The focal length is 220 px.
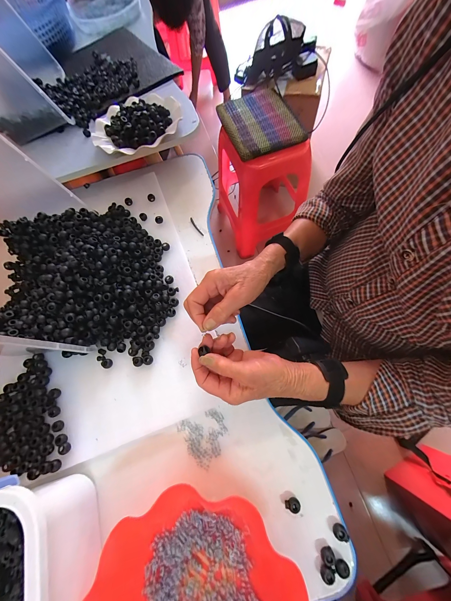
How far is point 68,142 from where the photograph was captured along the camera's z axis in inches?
20.28

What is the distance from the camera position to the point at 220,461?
0.312 metres

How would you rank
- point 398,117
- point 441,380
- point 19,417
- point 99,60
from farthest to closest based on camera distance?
point 99,60
point 19,417
point 441,380
point 398,117

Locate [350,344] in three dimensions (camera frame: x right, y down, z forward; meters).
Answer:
(0.224, 0.079, 0.397)

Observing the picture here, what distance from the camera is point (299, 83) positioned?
85.8 cm

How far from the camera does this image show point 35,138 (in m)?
0.520

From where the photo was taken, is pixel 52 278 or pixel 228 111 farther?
pixel 228 111

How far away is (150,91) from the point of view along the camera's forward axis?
52.3 centimetres

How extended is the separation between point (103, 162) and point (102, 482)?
0.563 m

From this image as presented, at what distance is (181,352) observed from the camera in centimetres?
36.4

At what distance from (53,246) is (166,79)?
488mm

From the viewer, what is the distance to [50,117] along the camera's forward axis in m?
0.488

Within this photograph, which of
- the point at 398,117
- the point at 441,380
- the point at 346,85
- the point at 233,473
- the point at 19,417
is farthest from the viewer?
the point at 346,85

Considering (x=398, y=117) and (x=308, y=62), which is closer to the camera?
(x=398, y=117)

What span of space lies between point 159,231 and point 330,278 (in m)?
0.341

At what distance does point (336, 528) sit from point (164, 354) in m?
0.321

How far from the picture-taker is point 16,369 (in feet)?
1.216

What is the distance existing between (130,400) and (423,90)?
1.590 feet

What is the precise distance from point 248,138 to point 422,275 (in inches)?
30.38

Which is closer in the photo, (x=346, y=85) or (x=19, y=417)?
(x=19, y=417)

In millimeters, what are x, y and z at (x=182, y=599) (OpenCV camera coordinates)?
(-52, 359, 266)

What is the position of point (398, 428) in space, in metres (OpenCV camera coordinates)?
(0.219, 0.162, 0.281)

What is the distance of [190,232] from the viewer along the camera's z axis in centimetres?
46.4
